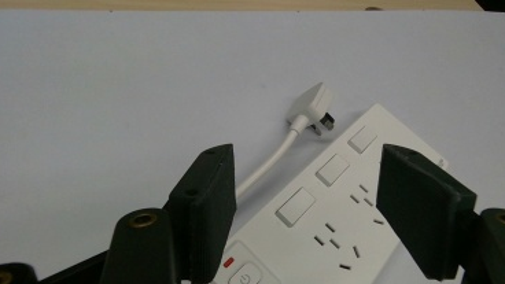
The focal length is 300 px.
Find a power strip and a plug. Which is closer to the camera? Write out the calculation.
Power strip: at (308, 253), depth ≈ 19.2 cm
Plug: at (312, 104), depth ≈ 24.1 cm
Compare the depths: 19.2 < 24.1
Answer: power strip
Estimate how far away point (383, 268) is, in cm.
21.9
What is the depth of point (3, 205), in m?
0.184
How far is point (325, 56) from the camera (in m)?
0.325
